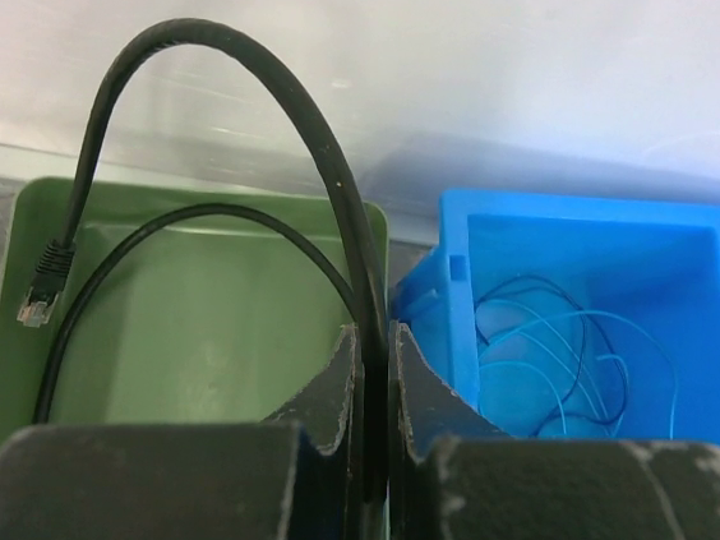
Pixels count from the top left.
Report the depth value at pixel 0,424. approximately 0.234 meters
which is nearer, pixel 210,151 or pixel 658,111 pixel 658,111
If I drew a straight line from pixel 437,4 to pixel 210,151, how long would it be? approximately 0.168 meters
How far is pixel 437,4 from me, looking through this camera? approximately 0.172 meters
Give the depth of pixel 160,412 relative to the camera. approximately 0.282 meters
